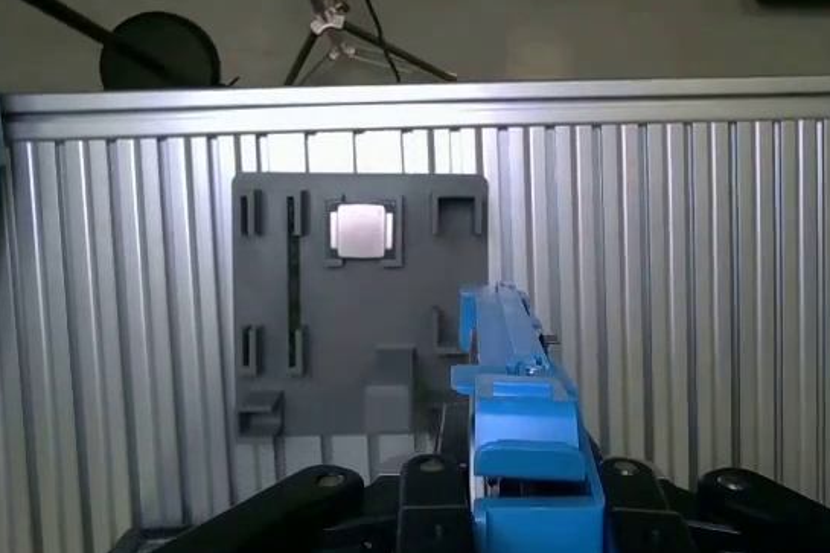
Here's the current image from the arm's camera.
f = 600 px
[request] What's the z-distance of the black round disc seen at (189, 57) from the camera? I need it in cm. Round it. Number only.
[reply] 124
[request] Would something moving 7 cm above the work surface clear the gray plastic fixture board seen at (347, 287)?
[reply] nope
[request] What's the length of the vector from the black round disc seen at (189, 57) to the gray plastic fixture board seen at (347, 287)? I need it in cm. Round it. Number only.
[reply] 99
